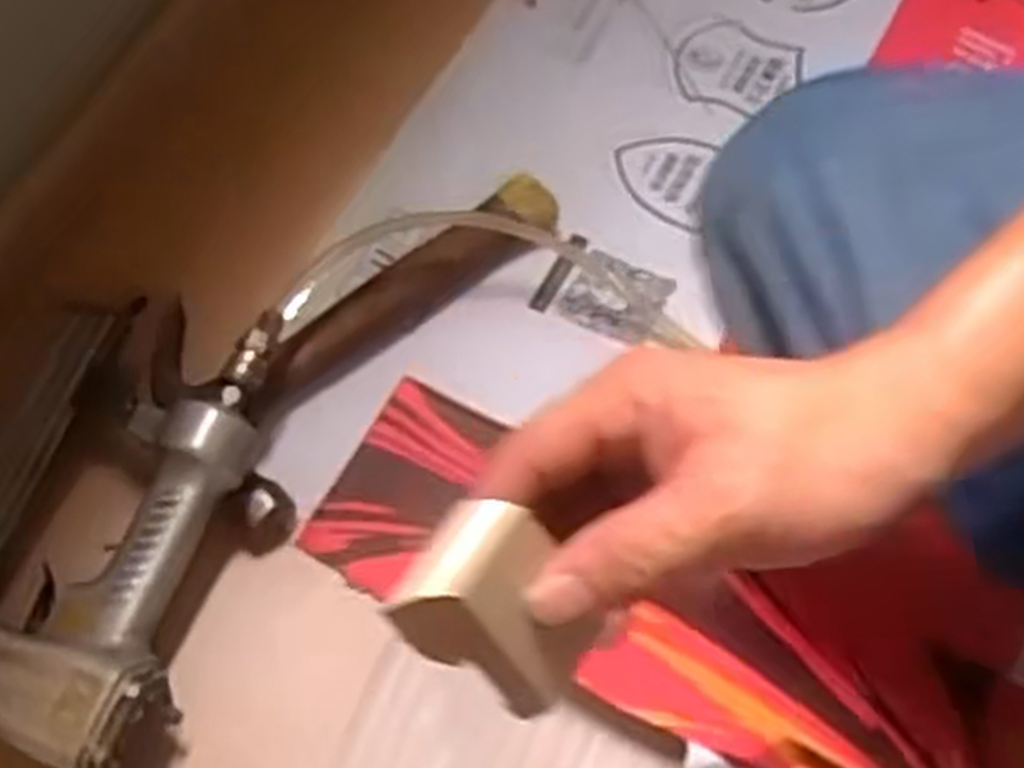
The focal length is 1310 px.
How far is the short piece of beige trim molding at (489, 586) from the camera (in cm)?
39.6
